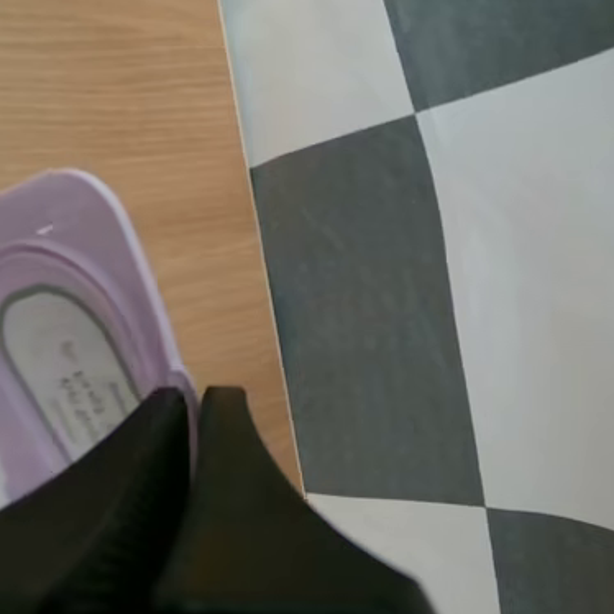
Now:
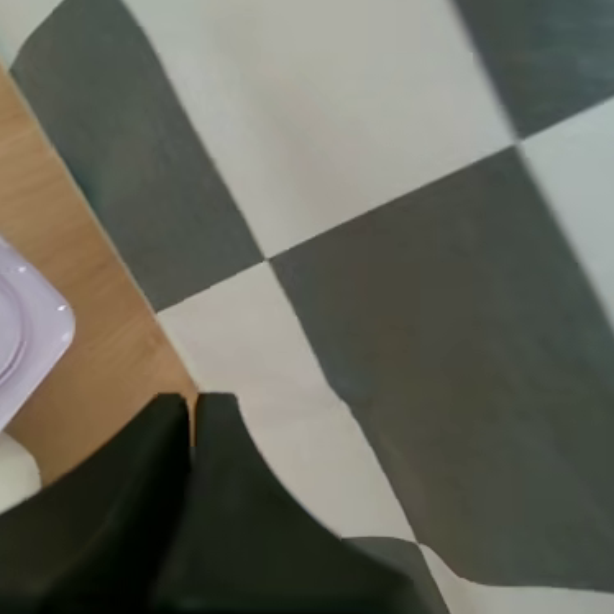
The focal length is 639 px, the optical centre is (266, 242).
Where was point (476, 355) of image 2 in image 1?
out of view
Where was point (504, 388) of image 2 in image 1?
out of view
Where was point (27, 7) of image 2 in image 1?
[308, 117]
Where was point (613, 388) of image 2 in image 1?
out of view
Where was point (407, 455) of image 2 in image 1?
out of view
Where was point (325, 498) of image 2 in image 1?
out of view
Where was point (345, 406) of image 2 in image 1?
out of view
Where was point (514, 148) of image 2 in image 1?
out of view
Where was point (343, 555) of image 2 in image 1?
on the gripper
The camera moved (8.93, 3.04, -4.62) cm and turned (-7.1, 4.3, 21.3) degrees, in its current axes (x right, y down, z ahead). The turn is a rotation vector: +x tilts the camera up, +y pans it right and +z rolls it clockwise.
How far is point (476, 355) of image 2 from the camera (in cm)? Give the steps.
Match in image 1: out of view, so can't triangulate
Depth by eye ≈ 21.2 cm
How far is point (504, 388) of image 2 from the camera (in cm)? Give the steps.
Match in image 1: out of view, so can't triangulate
Depth by eye ≈ 20.8 cm
